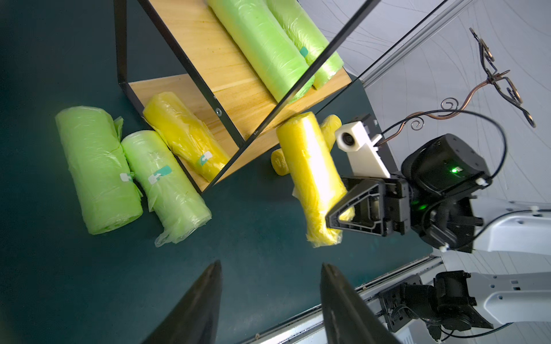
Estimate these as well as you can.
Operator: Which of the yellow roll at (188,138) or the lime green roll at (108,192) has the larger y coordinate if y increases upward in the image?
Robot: the yellow roll
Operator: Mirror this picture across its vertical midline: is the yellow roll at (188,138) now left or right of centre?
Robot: right
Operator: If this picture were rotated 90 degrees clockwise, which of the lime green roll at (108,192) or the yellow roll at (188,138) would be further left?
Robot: the lime green roll
